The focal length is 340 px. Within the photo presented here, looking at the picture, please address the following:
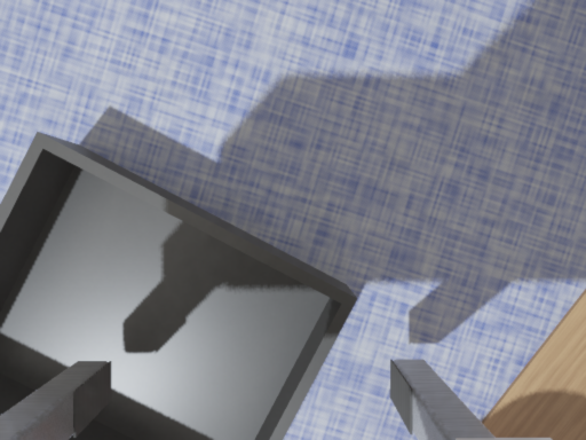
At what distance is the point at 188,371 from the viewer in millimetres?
150

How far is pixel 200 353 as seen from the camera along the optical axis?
150mm

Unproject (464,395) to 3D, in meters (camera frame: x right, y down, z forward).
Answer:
(0.079, 0.081, 0.156)

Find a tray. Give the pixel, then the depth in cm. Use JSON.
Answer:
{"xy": [155, 304], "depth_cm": 14.9}

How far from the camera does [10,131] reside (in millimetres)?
149

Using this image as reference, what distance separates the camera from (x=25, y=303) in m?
0.148

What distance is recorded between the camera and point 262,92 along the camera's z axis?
150 mm

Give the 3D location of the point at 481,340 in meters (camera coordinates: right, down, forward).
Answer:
(0.086, 0.055, 0.155)

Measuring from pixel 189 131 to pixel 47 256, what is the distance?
82mm

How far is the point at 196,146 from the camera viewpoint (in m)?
0.151

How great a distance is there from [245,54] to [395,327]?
0.139 meters

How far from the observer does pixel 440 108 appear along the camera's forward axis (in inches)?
5.98

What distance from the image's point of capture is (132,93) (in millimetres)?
149

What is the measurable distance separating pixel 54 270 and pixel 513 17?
0.231m

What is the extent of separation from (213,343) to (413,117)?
134mm
